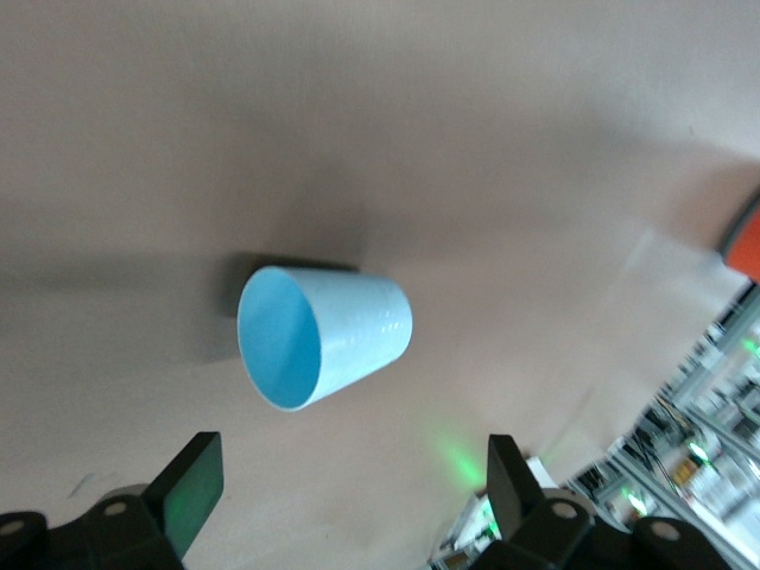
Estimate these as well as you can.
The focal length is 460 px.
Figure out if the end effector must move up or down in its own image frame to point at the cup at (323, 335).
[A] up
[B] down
A
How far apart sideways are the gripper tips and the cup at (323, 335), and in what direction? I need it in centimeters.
left by 1.9 centimeters
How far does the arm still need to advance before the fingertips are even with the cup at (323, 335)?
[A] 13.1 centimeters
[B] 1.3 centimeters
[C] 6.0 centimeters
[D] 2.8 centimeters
C
